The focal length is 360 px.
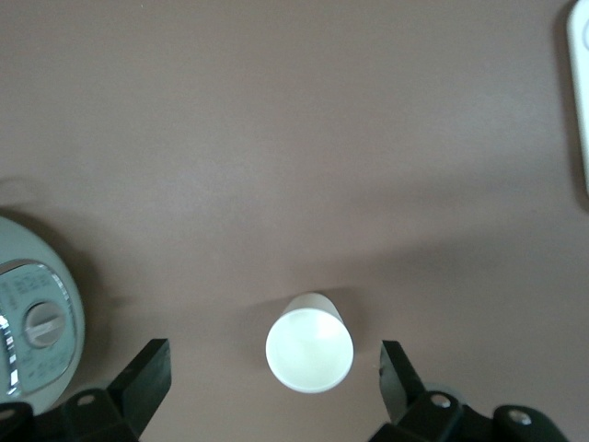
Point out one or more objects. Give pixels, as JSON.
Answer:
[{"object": "glass lid", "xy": [27, 322]}]

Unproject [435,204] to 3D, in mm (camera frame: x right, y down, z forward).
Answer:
(146, -21, 375)

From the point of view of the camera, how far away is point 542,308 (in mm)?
379

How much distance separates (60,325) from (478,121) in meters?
0.463

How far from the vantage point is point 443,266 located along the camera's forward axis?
0.381 m

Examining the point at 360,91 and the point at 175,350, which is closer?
the point at 360,91

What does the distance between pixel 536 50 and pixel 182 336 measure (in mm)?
480

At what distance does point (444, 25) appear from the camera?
0.356 m

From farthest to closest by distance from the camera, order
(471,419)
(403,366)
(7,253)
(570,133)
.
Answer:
(570,133) > (7,253) > (403,366) > (471,419)

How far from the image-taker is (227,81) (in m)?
0.374

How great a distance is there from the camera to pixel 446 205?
1.227 ft

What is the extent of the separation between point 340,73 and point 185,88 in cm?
16.5

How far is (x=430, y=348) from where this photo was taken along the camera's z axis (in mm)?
391

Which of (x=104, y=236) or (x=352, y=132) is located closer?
(x=352, y=132)

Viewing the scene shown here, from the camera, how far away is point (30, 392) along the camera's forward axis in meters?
0.320

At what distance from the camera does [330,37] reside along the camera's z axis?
36.3 centimetres

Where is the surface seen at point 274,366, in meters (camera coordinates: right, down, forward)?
(-0.020, 0.125, 0.316)

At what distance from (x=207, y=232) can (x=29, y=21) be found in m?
0.294
